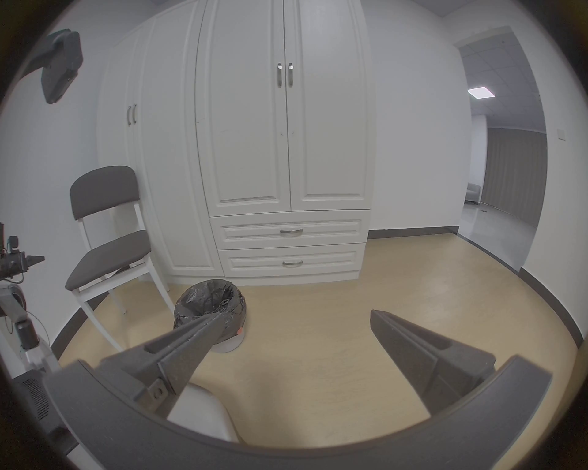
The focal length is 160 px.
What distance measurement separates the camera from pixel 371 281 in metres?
0.907

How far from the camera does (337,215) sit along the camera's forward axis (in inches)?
29.18

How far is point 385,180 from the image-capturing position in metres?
1.201

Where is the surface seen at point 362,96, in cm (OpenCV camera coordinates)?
(29.6, -59.8, 51.5)

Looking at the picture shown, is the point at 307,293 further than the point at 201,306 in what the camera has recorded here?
Yes

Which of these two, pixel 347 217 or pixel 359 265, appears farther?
pixel 359 265

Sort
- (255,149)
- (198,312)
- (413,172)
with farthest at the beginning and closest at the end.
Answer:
(413,172) → (255,149) → (198,312)

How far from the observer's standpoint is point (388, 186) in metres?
1.220

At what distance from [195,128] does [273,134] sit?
1.143 feet

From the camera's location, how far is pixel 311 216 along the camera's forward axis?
29.07 inches

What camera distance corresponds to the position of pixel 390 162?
3.705 ft

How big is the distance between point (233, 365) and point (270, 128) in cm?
95.2

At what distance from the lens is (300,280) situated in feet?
2.977

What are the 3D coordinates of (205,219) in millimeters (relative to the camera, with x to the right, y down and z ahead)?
(-433, -80, 718)

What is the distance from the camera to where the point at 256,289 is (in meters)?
0.889

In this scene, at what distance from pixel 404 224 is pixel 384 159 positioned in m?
0.678

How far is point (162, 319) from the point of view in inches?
24.83

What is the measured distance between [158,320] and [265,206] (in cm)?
84.1

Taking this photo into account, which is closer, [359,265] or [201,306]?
[201,306]

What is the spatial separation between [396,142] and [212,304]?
5.384 ft

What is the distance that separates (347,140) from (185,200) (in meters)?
0.799

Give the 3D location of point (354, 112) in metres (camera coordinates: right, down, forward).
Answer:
(0.257, -0.524, 0.548)

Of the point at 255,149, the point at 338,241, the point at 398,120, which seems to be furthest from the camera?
the point at 398,120
